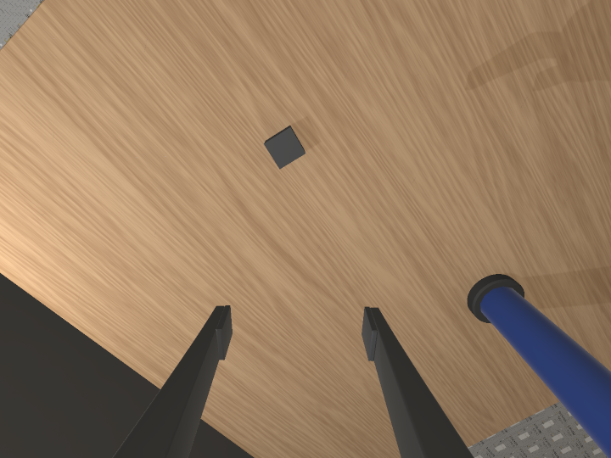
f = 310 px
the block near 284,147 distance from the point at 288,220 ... 12.1 cm
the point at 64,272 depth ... 49.3 cm
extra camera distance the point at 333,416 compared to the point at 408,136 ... 20.4 cm
